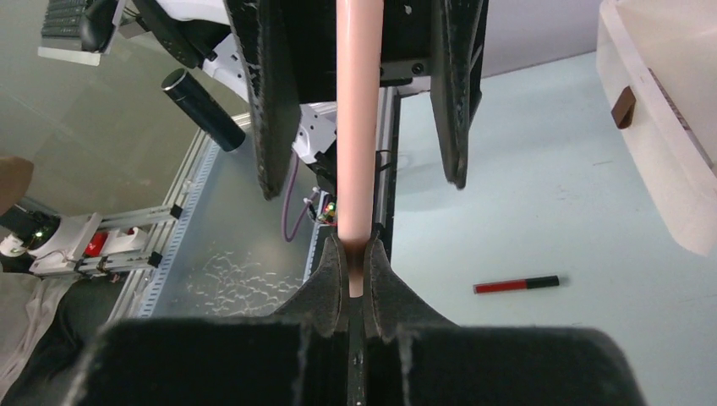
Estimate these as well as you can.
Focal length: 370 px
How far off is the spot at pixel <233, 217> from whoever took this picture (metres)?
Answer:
around 0.765 m
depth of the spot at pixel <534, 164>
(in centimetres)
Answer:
around 56.1 cm
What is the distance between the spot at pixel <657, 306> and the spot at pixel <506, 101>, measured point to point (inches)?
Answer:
around 15.5 in
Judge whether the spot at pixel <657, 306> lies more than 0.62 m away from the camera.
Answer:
nope
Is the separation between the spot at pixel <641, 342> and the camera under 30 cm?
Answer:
nope
